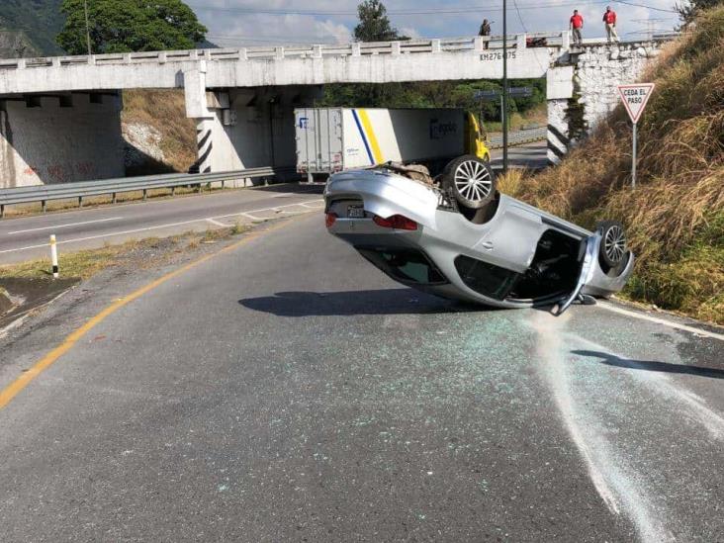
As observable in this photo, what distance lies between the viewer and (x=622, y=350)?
254 inches

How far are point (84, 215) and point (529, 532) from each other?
74.7ft

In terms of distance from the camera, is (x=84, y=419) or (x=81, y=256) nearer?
(x=84, y=419)

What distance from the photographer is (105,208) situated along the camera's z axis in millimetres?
26062

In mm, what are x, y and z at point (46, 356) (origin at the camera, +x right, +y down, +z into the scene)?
(-3021, 816, 7039)

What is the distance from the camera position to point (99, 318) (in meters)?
8.65

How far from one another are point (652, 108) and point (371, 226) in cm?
1022

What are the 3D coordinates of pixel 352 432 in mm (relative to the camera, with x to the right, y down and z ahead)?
(-61, 1053, 4793)

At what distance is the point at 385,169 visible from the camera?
7.06 meters

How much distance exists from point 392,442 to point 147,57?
34.1m

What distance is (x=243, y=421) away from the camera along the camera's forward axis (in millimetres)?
5074

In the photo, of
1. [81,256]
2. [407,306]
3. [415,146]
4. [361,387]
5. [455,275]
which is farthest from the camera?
[415,146]

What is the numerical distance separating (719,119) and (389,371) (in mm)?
8753

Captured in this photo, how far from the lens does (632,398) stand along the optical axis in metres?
5.26

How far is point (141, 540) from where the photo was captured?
3557mm

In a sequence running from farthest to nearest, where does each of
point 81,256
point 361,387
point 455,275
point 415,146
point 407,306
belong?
point 415,146, point 81,256, point 407,306, point 455,275, point 361,387

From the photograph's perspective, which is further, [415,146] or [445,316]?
[415,146]

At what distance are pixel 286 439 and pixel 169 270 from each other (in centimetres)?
807

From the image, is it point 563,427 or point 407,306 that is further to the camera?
point 407,306

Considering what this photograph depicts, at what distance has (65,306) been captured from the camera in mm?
9547

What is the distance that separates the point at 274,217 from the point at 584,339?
16.0 meters

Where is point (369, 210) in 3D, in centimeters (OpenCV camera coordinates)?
(7, -56, 672)

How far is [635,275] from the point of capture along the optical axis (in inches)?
375
